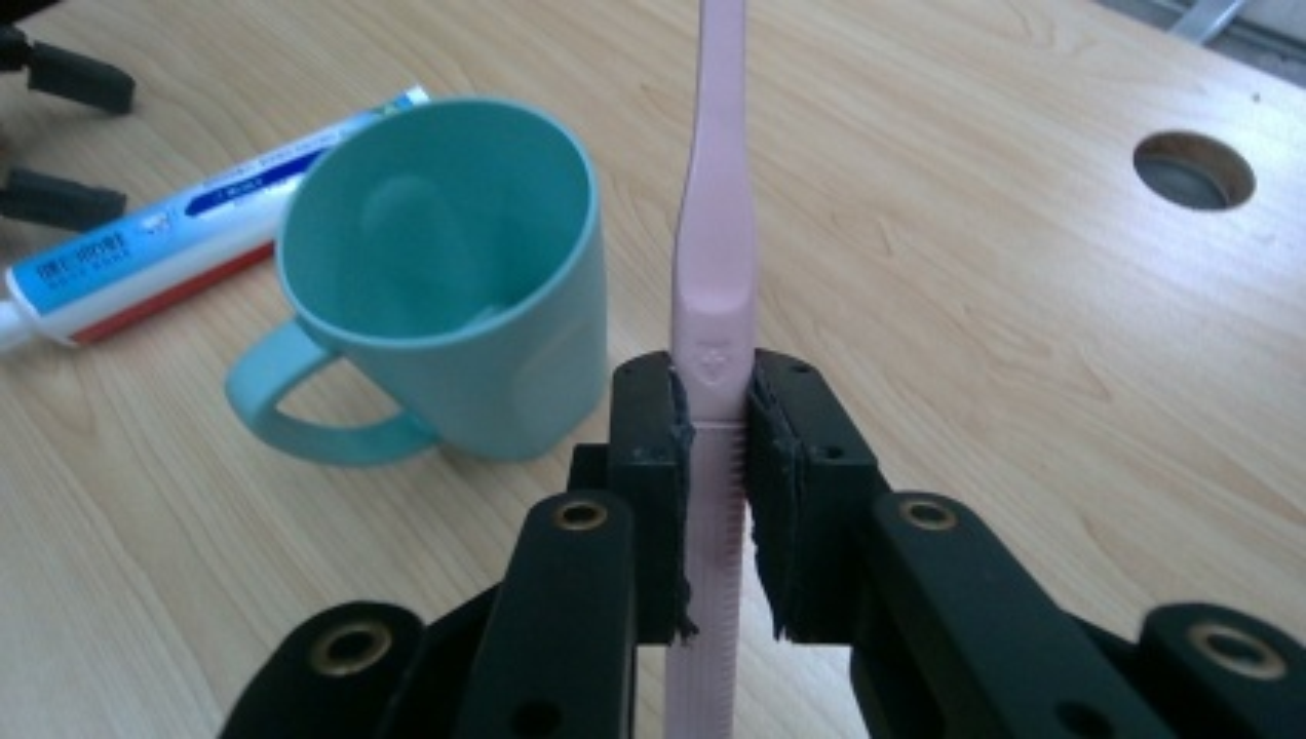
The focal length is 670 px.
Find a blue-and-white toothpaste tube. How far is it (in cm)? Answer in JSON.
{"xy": [155, 254], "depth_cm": 27.2}
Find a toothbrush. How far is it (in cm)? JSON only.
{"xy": [713, 275], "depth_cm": 9.6}
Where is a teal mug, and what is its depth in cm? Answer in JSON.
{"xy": [442, 238], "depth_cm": 23.8}
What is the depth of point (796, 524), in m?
0.077
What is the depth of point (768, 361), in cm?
10.5
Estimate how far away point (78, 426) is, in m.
0.268
